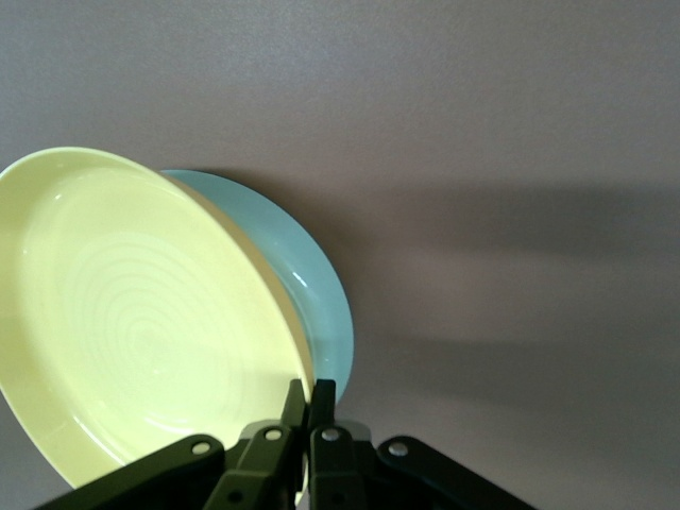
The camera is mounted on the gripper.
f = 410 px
Which is more close to camera, point 71,27 or point 464,21?
Answer: Point 464,21.
How far does point 71,27 sit from point 464,21?
Answer: Approx. 18.3 centimeters.
depth of point 602,370
Answer: Approx. 19.9 centimeters.
how far away is point 308,132 from the camera in this shot
Answer: Approx. 19.0 centimeters.
